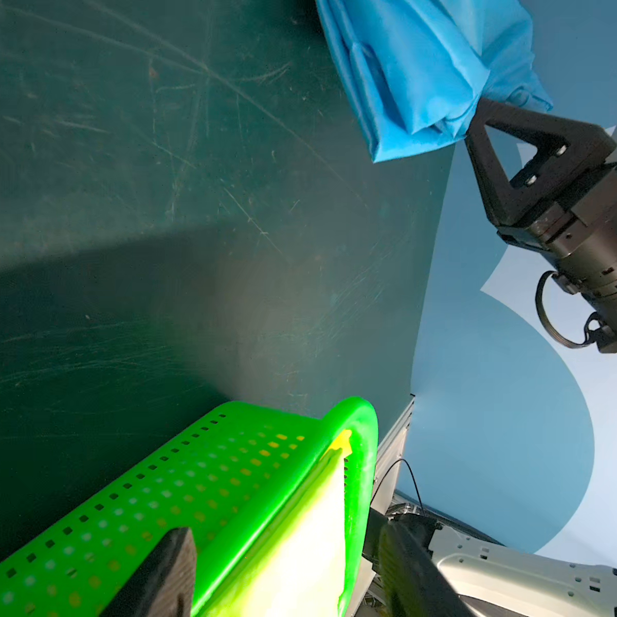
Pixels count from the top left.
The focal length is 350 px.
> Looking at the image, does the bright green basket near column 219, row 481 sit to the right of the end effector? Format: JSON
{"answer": false}
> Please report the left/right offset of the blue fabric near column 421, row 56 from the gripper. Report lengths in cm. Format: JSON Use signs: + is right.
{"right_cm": 6.8}
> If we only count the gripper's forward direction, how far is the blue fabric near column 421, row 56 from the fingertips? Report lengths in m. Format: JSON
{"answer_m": 0.155}
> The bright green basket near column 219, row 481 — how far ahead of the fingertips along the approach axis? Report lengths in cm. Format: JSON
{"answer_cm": 5.7}
